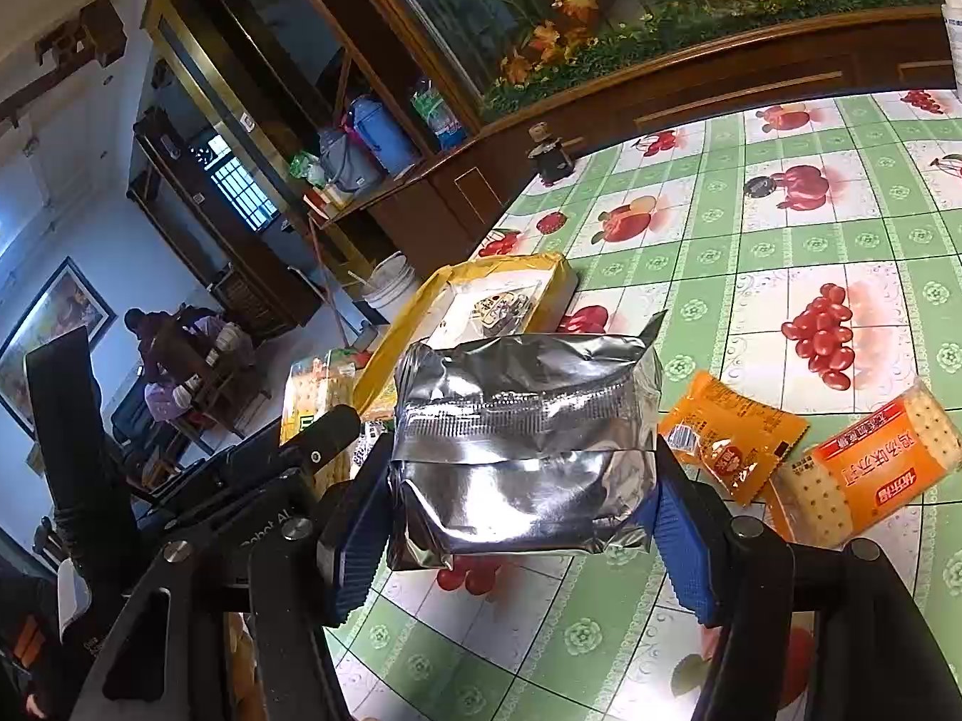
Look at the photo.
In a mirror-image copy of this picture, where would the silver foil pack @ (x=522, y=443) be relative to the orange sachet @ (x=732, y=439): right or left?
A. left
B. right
B.
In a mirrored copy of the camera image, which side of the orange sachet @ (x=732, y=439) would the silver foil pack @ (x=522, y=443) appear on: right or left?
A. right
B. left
A.
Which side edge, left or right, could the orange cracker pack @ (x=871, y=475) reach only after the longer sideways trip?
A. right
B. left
B.
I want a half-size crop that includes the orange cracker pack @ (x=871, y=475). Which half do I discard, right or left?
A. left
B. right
A.
